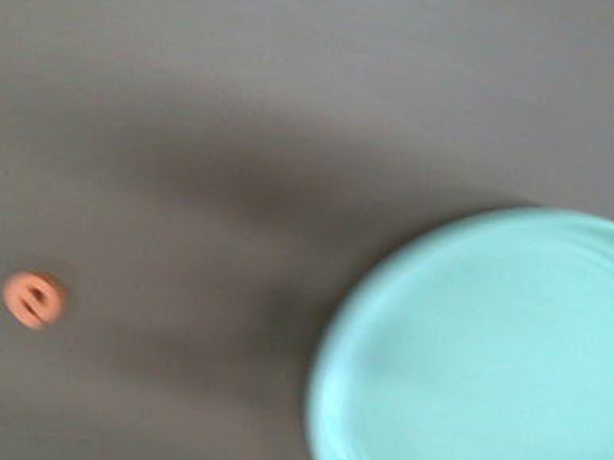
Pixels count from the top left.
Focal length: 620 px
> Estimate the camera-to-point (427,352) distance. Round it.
12in
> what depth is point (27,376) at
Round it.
12in
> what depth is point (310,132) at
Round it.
11in
